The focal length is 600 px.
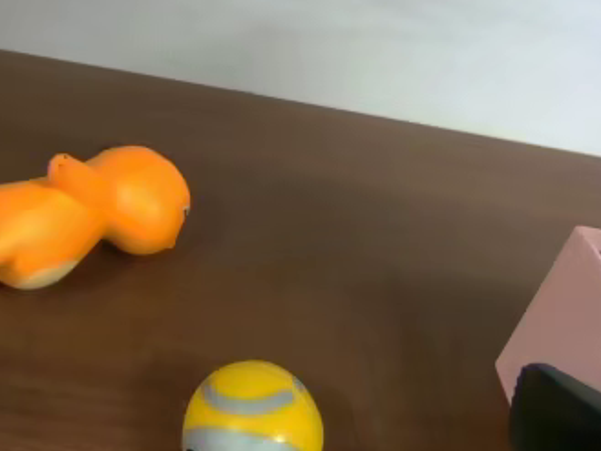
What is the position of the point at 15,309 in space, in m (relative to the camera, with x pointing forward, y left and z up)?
(0.311, 0.156, -0.046)

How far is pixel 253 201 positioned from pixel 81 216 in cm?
16.0

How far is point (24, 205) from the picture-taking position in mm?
294

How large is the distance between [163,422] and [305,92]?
42.1 centimetres

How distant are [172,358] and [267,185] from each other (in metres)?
0.20

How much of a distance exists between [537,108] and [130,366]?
51.3 cm

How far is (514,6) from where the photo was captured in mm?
577

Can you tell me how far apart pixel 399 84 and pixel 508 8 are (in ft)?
0.40

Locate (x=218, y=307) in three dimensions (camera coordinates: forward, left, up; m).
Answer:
(0.350, 0.049, -0.048)

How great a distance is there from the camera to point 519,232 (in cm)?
49.8

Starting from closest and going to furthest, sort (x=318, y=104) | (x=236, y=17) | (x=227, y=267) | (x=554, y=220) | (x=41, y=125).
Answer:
(x=227, y=267) → (x=41, y=125) → (x=554, y=220) → (x=236, y=17) → (x=318, y=104)

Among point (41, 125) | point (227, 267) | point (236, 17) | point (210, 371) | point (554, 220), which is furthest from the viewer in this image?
point (236, 17)

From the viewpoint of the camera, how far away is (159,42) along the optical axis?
58.9 centimetres

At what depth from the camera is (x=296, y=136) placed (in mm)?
559

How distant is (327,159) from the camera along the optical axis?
0.53 m

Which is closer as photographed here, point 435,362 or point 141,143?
point 435,362

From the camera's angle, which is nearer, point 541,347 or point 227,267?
point 541,347

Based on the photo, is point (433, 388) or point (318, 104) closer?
point (433, 388)

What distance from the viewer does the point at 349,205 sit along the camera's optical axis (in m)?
0.48

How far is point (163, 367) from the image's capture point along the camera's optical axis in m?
0.30

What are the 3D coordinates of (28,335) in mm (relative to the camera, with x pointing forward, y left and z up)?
(300, 142, -58)

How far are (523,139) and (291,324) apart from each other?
41.9 centimetres

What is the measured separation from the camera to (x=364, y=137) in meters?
0.59
